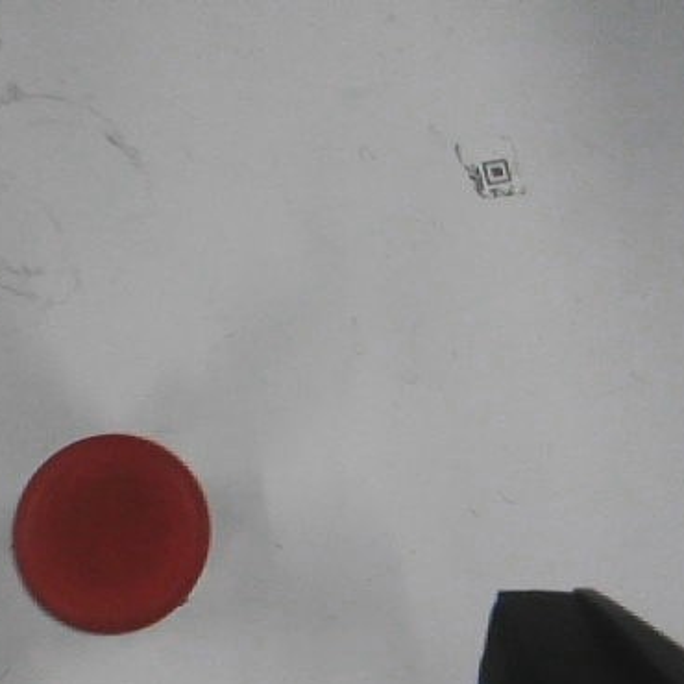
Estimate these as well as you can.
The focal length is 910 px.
Guess how far the red button @ 113,516 is from the lens.
Answer:
18.1 centimeters
how wide would u say the red button @ 113,516 is
Answer:
3.8 centimeters
